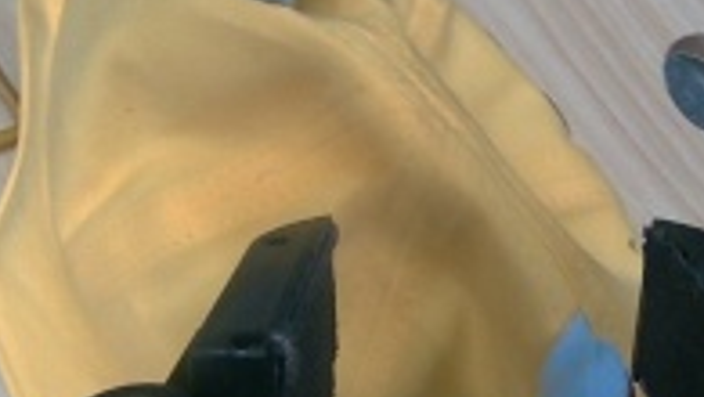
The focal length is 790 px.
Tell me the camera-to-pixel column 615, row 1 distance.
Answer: 33.3 centimetres
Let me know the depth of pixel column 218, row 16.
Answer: 14.9 centimetres
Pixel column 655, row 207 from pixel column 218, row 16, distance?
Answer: 21.1 centimetres
